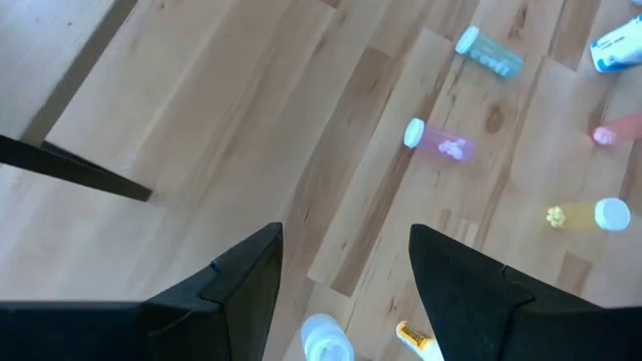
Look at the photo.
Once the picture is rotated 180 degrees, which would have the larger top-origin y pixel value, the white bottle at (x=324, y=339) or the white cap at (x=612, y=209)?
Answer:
the white cap
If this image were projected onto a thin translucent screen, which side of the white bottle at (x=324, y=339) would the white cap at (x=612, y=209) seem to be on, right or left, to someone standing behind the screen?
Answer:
left
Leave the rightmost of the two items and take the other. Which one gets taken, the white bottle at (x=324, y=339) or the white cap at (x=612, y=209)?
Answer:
the white bottle
